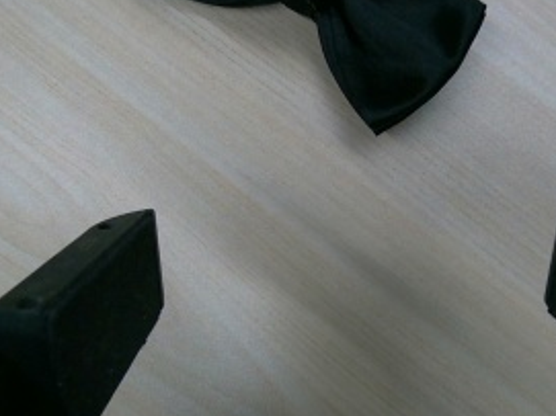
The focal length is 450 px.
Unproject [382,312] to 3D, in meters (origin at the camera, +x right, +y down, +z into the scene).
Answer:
(0.035, 0.035, 0.147)

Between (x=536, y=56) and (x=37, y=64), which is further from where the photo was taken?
(x=37, y=64)

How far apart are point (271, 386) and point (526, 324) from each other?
3.49 inches

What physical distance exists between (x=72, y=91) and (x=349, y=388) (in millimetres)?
139

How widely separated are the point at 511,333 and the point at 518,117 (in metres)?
0.072

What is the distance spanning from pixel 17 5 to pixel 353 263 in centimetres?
14.6

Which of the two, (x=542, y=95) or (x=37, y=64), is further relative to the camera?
(x=37, y=64)

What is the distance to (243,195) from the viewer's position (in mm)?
152

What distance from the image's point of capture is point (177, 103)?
15.4 centimetres

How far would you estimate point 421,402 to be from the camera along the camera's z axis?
0.486 ft

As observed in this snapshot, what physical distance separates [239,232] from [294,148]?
0.112 ft

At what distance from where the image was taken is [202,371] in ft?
0.510

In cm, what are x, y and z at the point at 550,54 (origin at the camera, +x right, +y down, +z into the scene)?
(8.8, -5.0, 13.6)

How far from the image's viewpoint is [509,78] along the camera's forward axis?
5.46 inches

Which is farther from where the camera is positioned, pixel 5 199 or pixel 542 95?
pixel 5 199

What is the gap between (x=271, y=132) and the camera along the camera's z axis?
150mm

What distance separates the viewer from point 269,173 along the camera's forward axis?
5.95 inches

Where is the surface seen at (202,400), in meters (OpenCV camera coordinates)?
(-0.026, 0.067, 0.159)

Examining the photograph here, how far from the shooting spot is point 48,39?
0.521 feet

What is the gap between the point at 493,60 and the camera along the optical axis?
0.457ft
